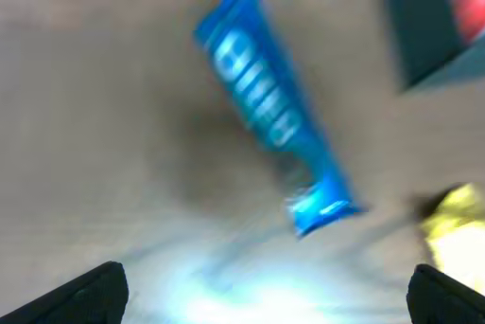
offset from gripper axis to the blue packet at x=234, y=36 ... left 0.8 inches; up 2.4 inches
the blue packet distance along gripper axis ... 6.4 inches
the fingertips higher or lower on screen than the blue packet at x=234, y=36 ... lower
